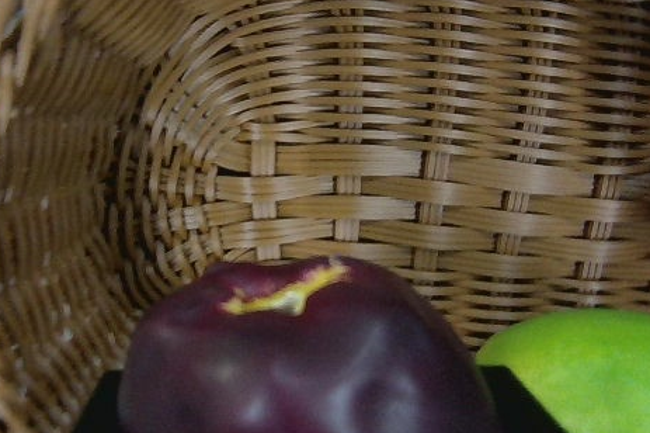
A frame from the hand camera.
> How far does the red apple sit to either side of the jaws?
left by 0.3 cm
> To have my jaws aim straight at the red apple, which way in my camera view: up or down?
up
